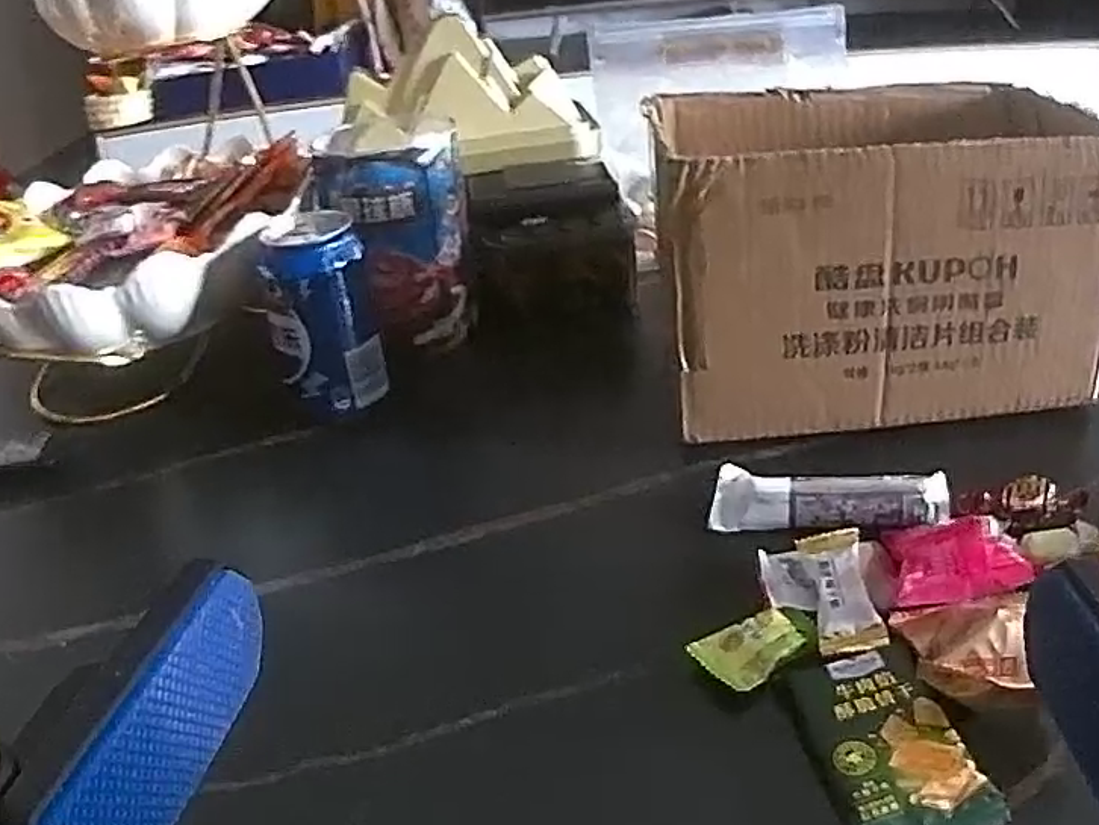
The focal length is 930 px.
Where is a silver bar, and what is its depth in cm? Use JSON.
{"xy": [828, 495], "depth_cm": 40.5}
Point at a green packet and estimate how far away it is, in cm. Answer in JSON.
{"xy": [896, 765], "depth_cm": 27.4}
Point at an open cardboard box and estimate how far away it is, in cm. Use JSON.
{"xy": [889, 258], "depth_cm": 42.2}
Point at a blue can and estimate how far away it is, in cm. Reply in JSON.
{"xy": [321, 318], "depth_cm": 48.4}
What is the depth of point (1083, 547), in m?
0.358
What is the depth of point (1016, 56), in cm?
161.6
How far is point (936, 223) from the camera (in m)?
0.415
